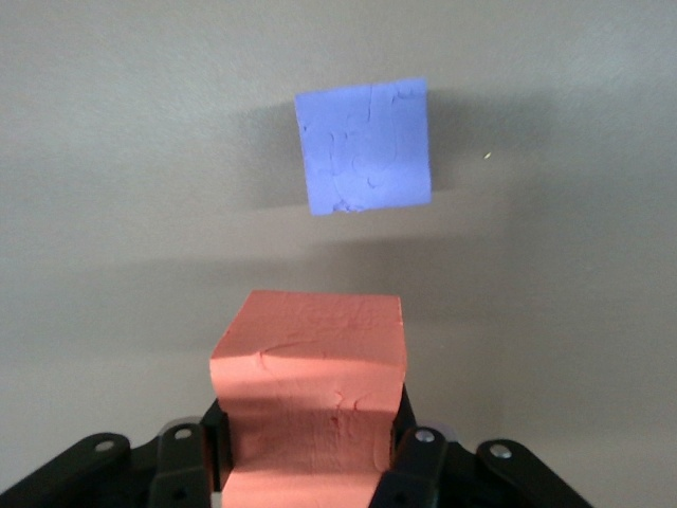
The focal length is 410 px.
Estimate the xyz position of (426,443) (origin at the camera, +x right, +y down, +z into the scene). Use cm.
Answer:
(2.3, 5.1, 11.2)

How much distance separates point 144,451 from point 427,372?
227 millimetres

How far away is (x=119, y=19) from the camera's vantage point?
0.227 meters

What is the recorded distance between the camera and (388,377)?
126 millimetres

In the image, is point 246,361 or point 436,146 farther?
point 436,146

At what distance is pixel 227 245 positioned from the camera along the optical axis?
270mm

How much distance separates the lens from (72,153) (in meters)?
0.250

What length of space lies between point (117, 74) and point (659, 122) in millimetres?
326

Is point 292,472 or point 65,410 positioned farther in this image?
point 65,410

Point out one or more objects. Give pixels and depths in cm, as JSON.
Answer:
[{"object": "orange block", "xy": [309, 349], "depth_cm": 13.1}, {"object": "purple cube", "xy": [365, 145], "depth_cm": 19.5}]

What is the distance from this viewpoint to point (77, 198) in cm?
25.9

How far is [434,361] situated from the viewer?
0.301 meters

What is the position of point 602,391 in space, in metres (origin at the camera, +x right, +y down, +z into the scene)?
(0.200, 0.102, 0.312)

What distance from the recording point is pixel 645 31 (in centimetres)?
23.4

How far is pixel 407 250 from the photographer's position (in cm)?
27.4

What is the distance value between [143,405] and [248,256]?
0.487 feet

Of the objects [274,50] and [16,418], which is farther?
[16,418]

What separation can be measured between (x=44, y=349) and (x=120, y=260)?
0.094 meters
